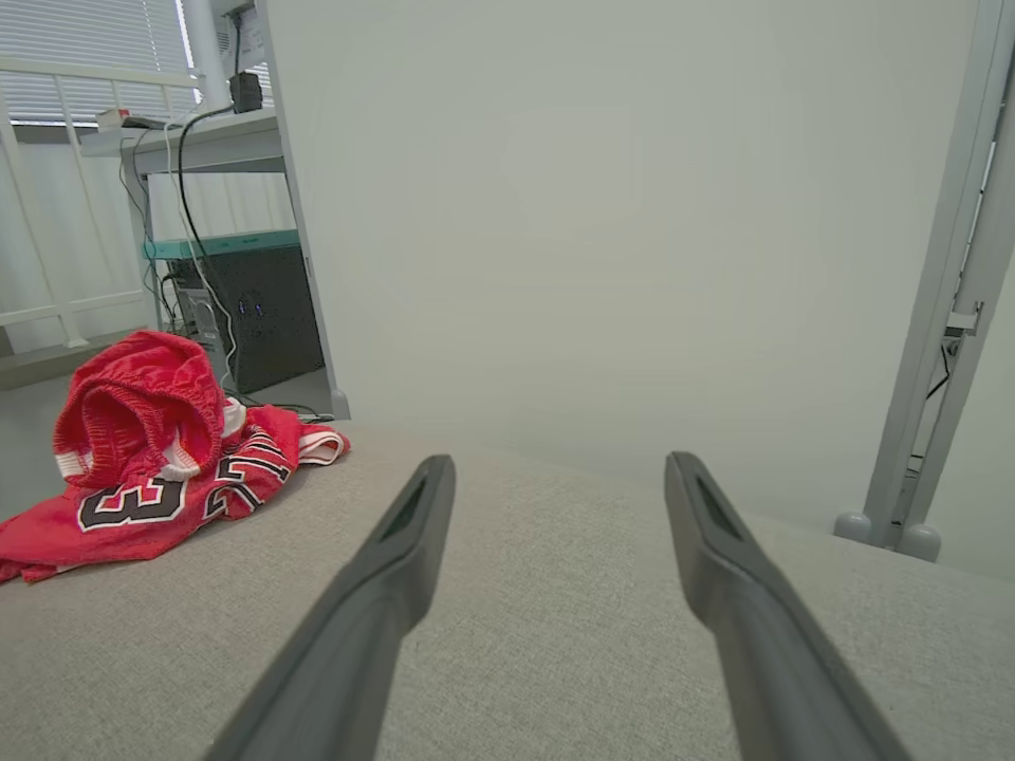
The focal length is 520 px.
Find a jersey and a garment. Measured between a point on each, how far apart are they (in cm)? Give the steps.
Jersey: at (112, 524), depth ~ 36.0 cm
Garment: at (201, 456), depth ~ 39.0 cm
Offset in the image plane ~ 6.5 cm
Depth offset = 39.0 - 36.0 = 3.0 cm
Straight-line distance = sqrt(offset in the image plane**2 + depth offset**2) = sqrt(6.5**2 + 3.0**2) = 7.2 cm
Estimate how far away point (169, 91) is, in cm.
219.9
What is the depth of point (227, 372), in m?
1.722
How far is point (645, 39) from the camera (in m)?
0.570
